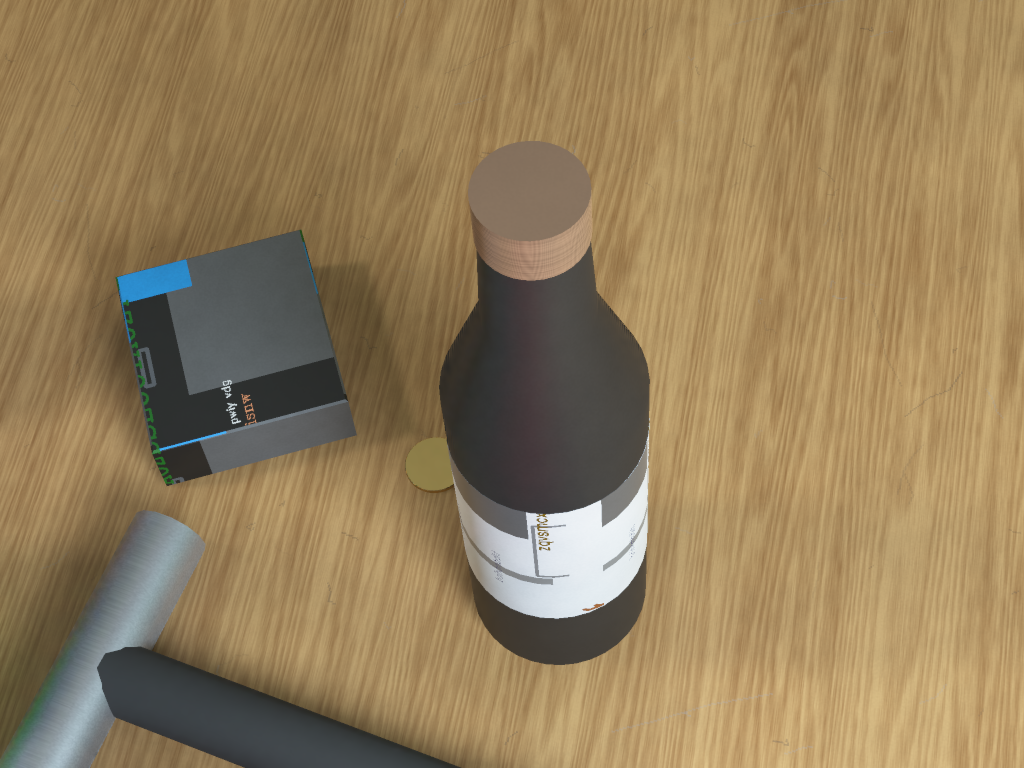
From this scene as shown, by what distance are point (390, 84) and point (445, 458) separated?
0.577ft

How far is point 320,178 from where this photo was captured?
29.84 inches

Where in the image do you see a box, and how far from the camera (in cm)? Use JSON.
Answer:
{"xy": [233, 358], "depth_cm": 68.7}

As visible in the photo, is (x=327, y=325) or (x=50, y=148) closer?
(x=327, y=325)

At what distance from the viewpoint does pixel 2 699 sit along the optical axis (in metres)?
0.65

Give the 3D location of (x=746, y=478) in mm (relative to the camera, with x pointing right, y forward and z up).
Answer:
(83, 681, -34)

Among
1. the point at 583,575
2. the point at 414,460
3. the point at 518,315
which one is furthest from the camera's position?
the point at 414,460

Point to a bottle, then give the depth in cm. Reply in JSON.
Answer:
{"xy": [546, 419], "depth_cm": 51.7}

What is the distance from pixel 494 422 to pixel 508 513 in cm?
4.2

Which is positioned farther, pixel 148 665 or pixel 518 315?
pixel 148 665

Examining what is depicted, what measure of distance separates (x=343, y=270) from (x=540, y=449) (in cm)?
23.2

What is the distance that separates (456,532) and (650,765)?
0.11 m

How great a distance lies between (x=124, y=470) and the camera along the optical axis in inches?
27.41

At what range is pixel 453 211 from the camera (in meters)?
0.75

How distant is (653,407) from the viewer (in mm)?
698

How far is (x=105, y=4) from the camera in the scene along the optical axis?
31.89 inches

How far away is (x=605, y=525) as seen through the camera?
56.8 cm

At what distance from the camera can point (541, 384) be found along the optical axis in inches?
20.03

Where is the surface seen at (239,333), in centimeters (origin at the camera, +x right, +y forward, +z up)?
(-9.8, 69.2, 1.8)
